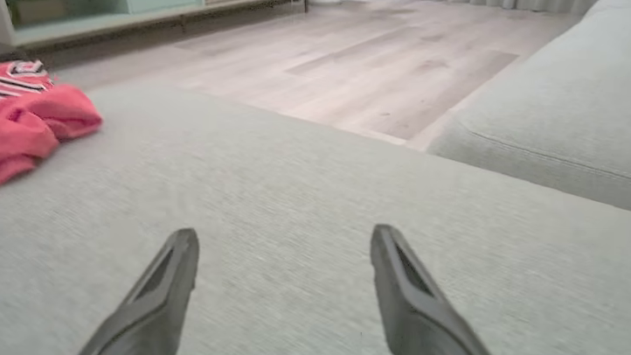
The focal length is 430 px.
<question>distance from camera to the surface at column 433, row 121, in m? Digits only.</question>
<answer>1.429</answer>
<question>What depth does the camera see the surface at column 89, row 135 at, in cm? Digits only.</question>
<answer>37.8</answer>
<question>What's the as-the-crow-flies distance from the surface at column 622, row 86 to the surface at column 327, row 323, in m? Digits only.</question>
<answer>0.573</answer>
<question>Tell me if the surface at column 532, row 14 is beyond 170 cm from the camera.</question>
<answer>Yep</answer>
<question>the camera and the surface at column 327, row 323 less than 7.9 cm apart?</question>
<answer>Nope</answer>
